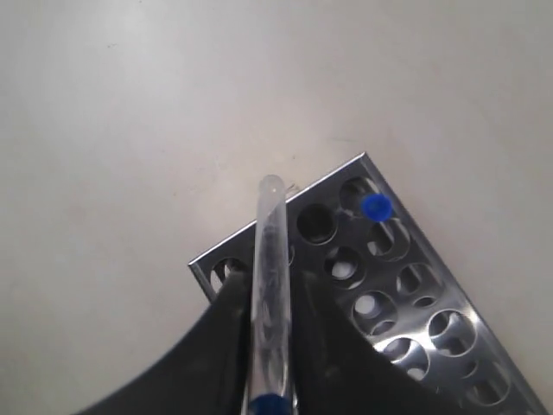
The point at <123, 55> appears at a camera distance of 33 cm.
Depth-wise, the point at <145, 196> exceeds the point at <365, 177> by 10 cm.
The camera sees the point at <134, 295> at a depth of 30 cm.
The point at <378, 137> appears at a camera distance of 30 cm.
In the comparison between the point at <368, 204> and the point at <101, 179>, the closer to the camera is the point at <368, 204>.
